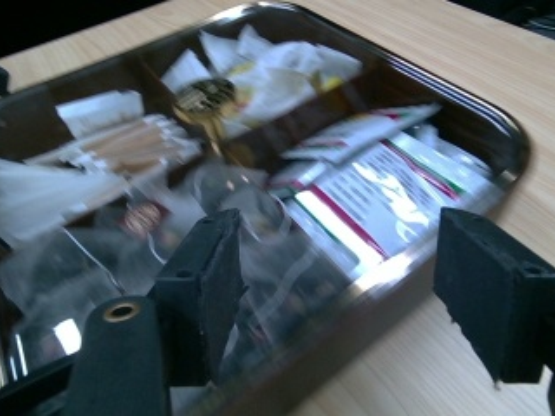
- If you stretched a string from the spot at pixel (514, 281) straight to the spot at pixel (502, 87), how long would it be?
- Approx. 305 millimetres
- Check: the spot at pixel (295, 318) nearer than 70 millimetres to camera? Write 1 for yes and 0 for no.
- 0
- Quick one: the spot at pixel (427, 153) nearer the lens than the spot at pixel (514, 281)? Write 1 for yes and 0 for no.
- 0
